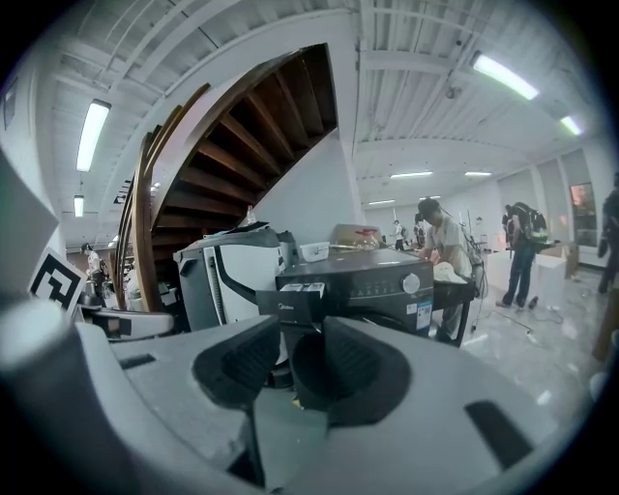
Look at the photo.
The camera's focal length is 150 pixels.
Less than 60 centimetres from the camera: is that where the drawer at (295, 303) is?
yes
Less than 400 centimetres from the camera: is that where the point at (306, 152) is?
yes
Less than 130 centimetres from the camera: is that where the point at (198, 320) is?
yes
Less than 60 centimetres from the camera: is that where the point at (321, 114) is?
no
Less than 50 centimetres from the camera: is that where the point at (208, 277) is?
no
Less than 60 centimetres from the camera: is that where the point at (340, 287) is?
yes
